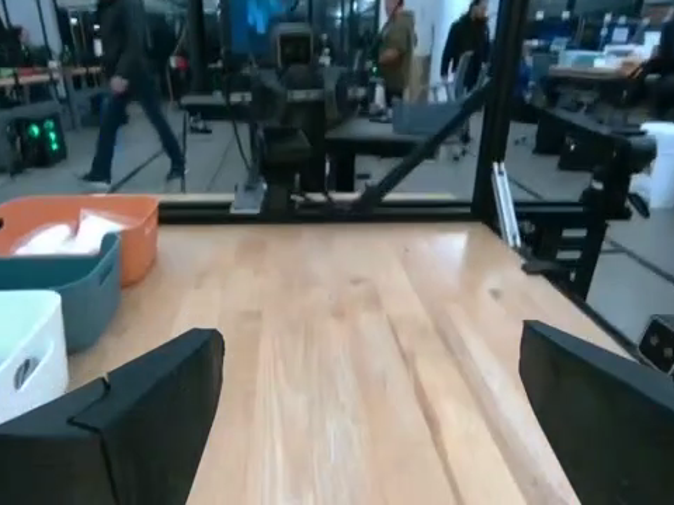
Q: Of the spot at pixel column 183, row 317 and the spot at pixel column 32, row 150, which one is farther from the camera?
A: The spot at pixel column 32, row 150.
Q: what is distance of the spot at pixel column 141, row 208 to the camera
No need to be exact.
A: 62 centimeters.
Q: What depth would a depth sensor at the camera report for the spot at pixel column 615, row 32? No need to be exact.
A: 417 centimeters.
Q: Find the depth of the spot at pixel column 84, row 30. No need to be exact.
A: 449 centimeters.
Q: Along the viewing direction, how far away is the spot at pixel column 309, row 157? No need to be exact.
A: 76 centimeters.
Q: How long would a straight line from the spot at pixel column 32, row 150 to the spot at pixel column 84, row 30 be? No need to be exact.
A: 143 centimeters.
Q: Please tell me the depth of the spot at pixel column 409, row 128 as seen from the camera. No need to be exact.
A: 120 centimeters.
